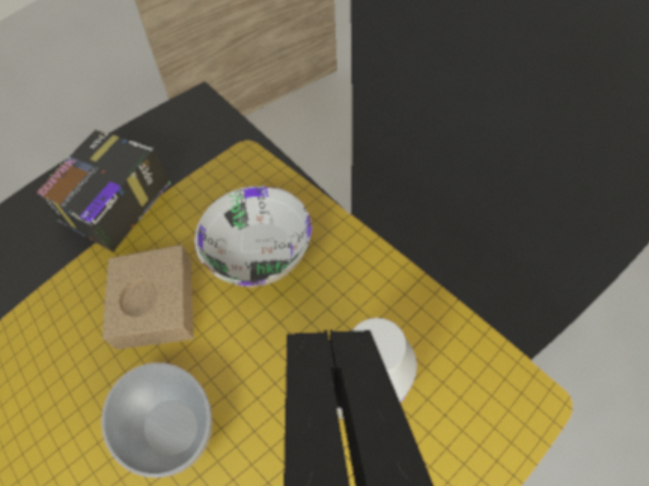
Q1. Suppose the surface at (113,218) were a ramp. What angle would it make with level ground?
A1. About 90 deg

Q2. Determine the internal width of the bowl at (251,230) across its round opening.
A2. About 9 centimetres

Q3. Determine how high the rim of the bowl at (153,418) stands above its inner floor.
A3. About 3 centimetres

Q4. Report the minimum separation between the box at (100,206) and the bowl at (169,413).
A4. About 14 centimetres

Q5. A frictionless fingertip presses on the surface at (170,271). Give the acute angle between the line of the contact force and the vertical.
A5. About 0 deg

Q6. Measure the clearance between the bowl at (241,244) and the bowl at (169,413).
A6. About 8 centimetres

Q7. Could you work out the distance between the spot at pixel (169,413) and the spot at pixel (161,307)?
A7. About 9 centimetres

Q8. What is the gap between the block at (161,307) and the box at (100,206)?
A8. About 3 centimetres

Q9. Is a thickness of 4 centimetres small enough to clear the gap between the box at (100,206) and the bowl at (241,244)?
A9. Yes

